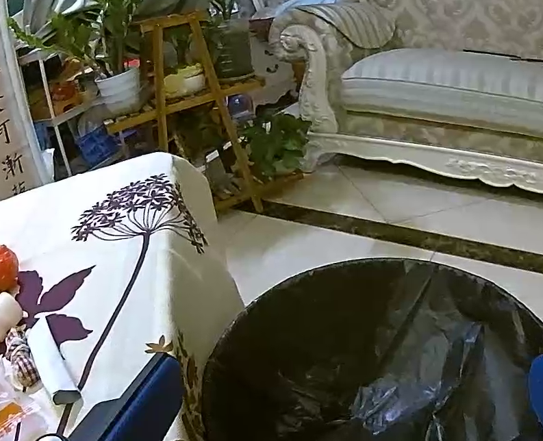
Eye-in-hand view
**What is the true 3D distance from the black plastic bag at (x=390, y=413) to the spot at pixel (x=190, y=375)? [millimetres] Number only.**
185

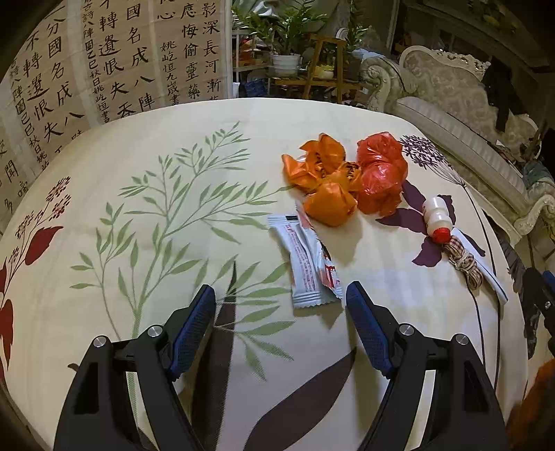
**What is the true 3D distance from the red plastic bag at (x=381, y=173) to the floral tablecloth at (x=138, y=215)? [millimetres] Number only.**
206

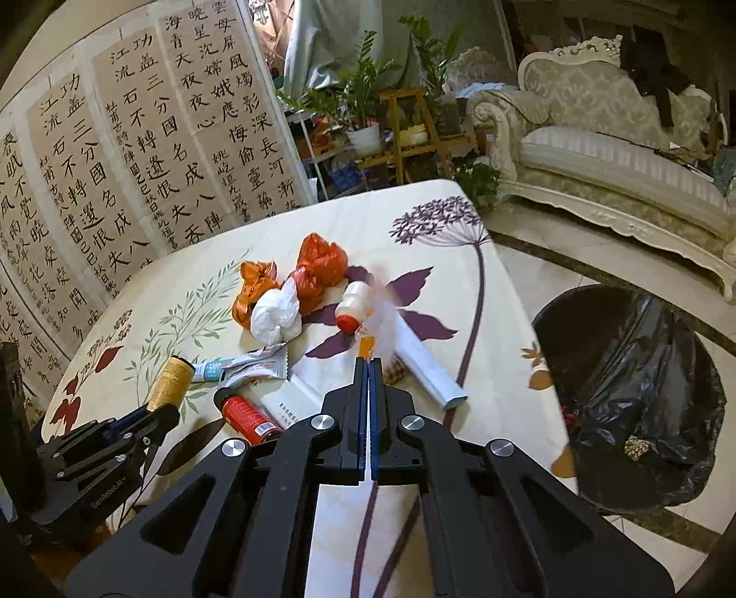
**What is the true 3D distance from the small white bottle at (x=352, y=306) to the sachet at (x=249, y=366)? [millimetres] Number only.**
93

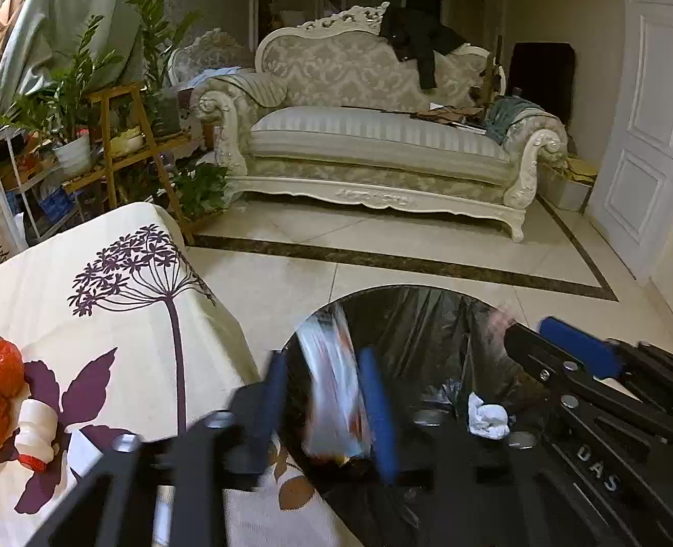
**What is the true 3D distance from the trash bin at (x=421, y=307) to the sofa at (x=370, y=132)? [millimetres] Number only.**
1172

